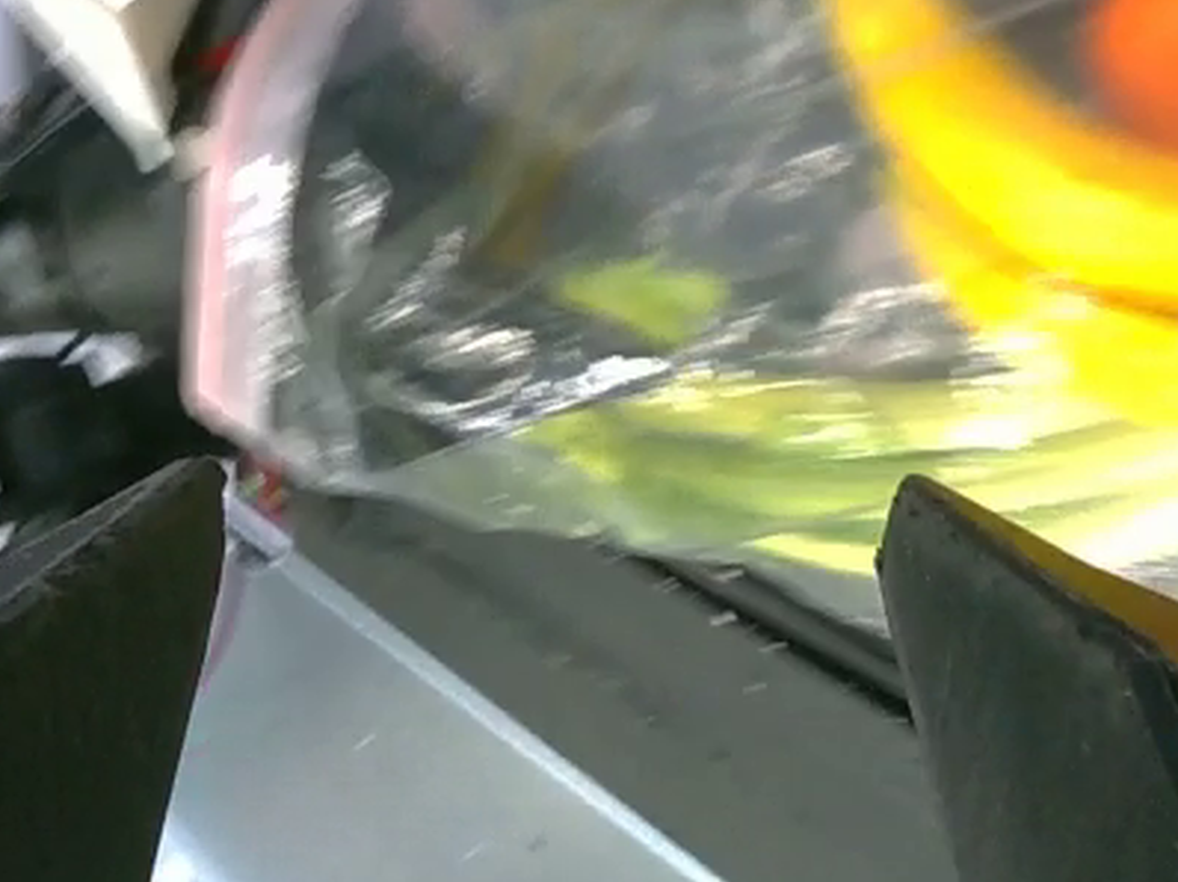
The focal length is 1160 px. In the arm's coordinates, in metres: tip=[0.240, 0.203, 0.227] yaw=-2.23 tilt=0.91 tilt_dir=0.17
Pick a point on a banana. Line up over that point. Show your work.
Banana: pixel (1129, 220)
Going straight down, the gripper lands at: (980, 296)
Offset right in the picture ≈ 0.031 m
Offset up in the picture ≈ 0.022 m
Picture right, in the arm's axes = (cos(yaw), sin(yaw)) = (cos(-2.23), sin(-2.23)) = (-0.612, -0.790)
Picture up, in the arm's axes = (-sin(yaw), cos(yaw)) = (0.790, -0.612)
Move = offset right × picture right + offset up × picture up = 0.031 × (-0.612, -0.790) + 0.022 × (0.790, -0.612) = (-0.002, -0.038) m
Target = tip + move = (0.240, 0.203) + (-0.002, -0.038) = (0.238, 0.165) m
Length of the move = √((-0.002)² + (-0.038)²) = 0.038 m
Lined up before the move (within 0.02 m)? 0.038 ≥ 0.02, so no
